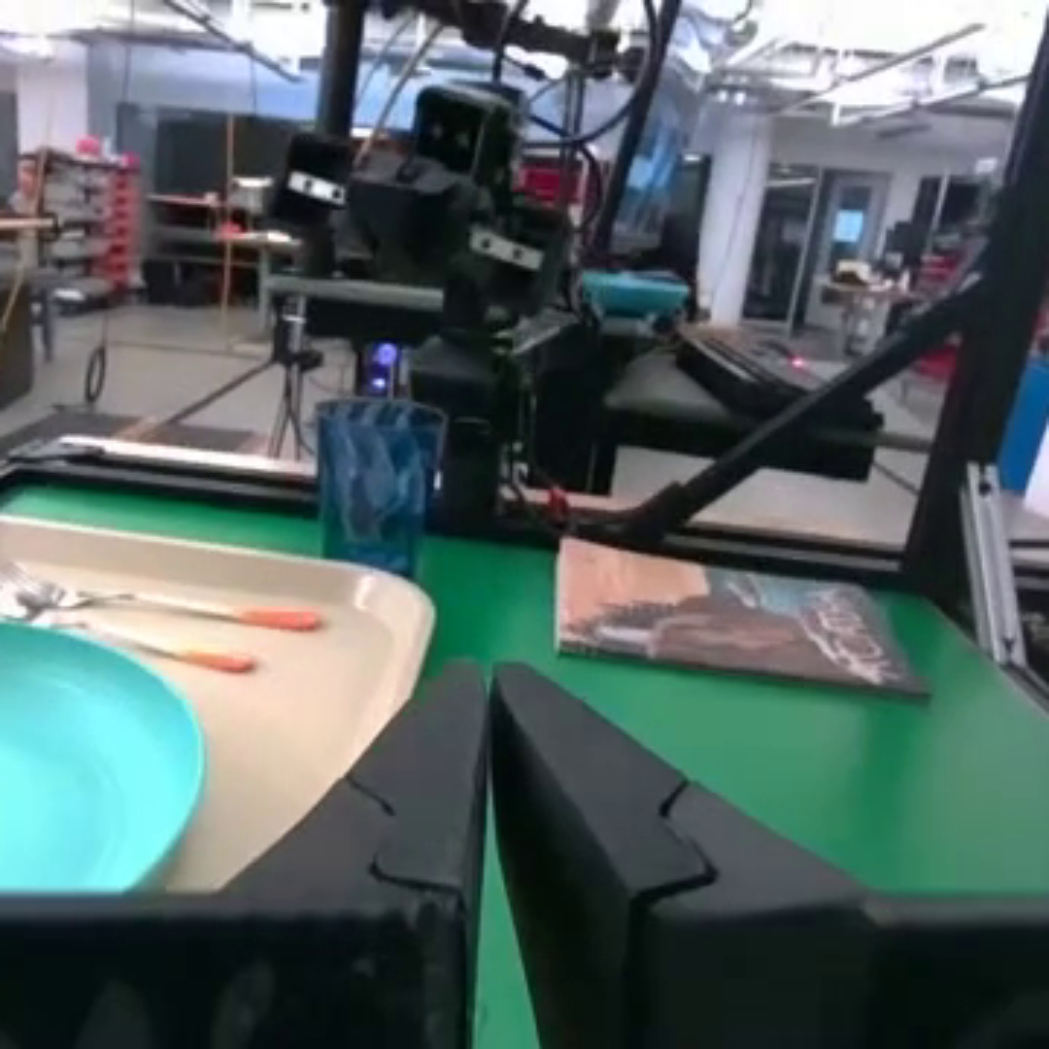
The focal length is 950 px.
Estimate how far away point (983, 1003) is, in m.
0.036
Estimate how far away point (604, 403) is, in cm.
108.0
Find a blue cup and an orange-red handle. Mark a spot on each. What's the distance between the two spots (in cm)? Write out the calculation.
Blue cup: pixel (380, 435), depth ≈ 59.8 cm
Orange-red handle: pixel (263, 616), depth ≈ 56.1 cm
Offset in the image plane ≈ 13.0 cm
Depth offset = 59.8 − 56.1 = 3.7 cm
Distance = √(offset in the image plane² + depth offset²) = √(13.0² + 3.7²) = 13.5 cm
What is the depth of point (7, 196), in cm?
522.7
